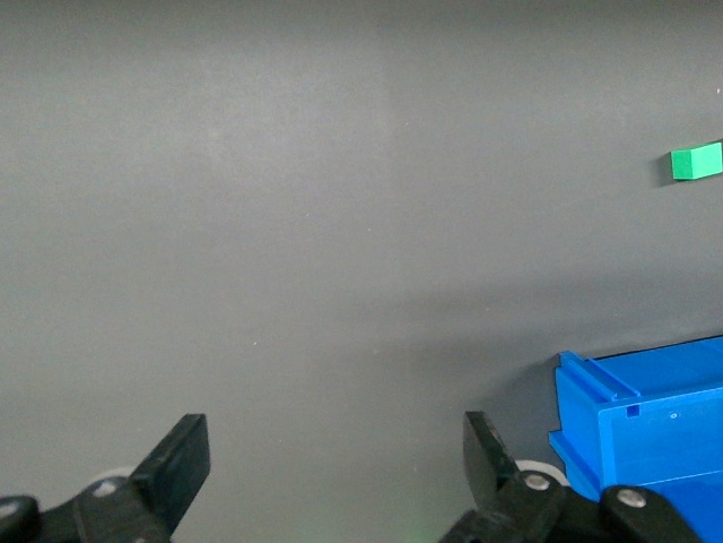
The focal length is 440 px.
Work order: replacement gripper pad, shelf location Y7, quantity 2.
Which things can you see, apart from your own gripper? You can see a blue plastic bin and a small green block on a grey surface.
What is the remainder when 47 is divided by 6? The remainder is 5
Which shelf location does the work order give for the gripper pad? Shelf Y7
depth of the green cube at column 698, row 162 Somewhere near 50.9 centimeters.
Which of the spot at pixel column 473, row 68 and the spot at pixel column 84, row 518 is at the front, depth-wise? The nearer one is the spot at pixel column 84, row 518.
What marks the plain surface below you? Small pale specks and soft shadows
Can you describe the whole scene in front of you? You are looking down at a mostly empty grey surface, with the two black fingers of your gripper at the bottom edge. A blue plastic bin sits at the lower right, partly cut off by the frame. A small green block lies near the right edge, further up.
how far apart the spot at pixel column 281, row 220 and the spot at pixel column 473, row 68 I'd say 29.3 centimeters.
